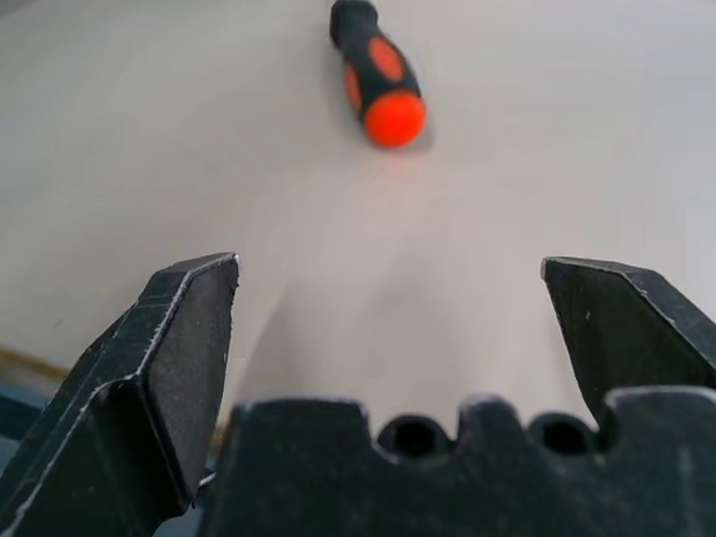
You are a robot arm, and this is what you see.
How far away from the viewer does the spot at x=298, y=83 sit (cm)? 21.0 centimeters or so.
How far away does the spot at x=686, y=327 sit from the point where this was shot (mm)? Approximately 66 millimeters.
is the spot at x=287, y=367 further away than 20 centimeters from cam Nope.
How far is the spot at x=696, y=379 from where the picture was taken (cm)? Roughly 6.2 centimeters from the viewpoint.
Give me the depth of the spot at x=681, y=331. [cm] 6.6 centimeters from the camera.
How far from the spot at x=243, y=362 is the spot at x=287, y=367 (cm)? The distance is about 1.1 centimeters.
